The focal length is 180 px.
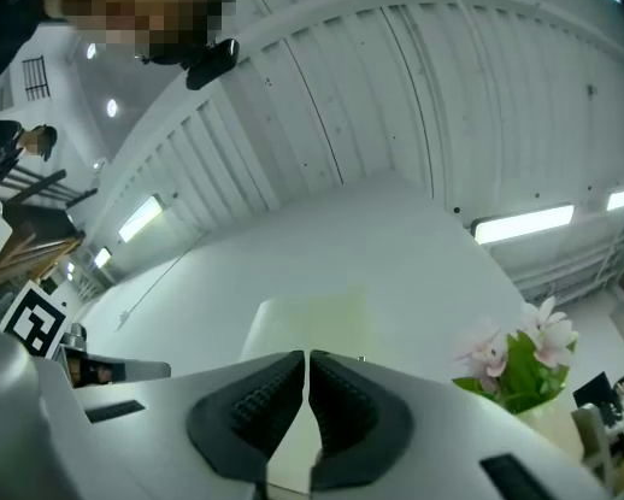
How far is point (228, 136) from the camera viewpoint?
1.364 m

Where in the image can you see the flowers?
(519, 358)

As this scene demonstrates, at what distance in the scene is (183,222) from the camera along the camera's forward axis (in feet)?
6.273

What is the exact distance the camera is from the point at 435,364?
24.7 centimetres

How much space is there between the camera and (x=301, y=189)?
1.577m

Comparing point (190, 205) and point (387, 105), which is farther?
point (190, 205)

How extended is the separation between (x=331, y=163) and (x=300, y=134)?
34.4cm

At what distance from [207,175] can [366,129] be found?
1502mm

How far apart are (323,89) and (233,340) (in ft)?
5.350

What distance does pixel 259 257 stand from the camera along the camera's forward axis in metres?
0.873

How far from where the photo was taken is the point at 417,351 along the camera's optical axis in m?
0.284

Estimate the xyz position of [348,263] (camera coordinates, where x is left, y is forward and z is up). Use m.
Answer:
(-0.119, 0.584, -0.043)

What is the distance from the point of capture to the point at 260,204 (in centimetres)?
166.3

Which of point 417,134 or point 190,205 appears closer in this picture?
point 417,134

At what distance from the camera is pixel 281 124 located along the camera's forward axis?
4.232 feet

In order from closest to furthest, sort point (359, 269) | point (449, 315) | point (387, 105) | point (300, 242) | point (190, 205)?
1. point (449, 315)
2. point (359, 269)
3. point (300, 242)
4. point (387, 105)
5. point (190, 205)

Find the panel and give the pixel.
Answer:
(308, 325)

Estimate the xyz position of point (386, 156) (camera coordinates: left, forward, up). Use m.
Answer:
(-0.594, 1.319, 0.756)

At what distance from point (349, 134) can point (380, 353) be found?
147.7 centimetres
